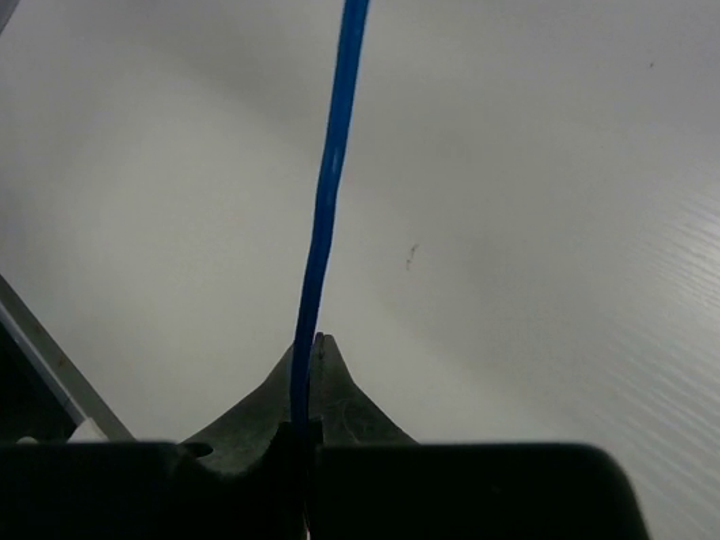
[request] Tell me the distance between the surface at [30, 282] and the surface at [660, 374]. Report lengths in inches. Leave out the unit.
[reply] 15.4
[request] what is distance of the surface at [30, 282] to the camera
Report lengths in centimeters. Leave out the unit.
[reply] 37.4
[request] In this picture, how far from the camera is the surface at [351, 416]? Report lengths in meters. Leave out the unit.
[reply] 0.088
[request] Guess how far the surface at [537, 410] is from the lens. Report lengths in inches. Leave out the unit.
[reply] 9.2
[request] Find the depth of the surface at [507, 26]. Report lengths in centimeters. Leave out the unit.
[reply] 27.2
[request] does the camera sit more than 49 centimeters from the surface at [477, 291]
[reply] No
